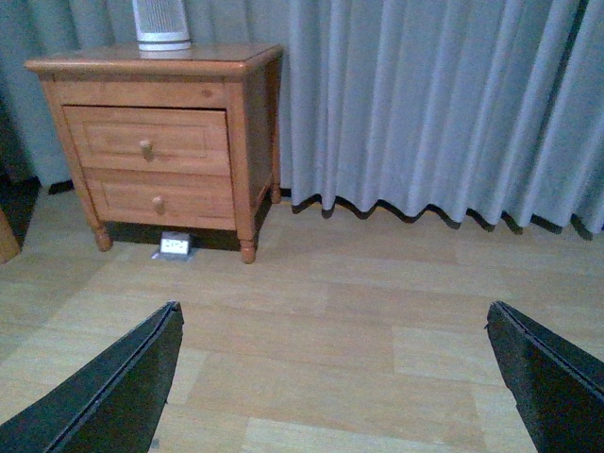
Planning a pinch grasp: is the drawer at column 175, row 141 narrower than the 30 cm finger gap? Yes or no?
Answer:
Yes
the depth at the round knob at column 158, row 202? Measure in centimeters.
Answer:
87.0 cm
